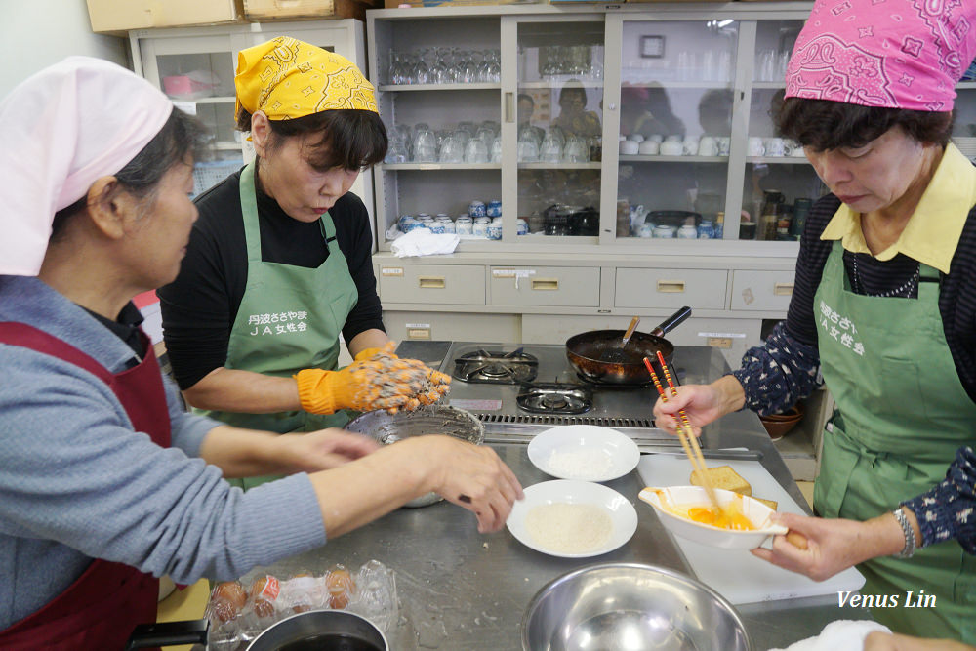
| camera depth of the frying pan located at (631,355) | 164.2 centimeters |
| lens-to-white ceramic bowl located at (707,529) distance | 95.7 centimeters |
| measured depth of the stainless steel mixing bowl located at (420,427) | 136.1 centimeters |
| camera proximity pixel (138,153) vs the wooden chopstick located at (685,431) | pixel (138,153) |
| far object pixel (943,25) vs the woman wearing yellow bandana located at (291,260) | the woman wearing yellow bandana located at (291,260) |
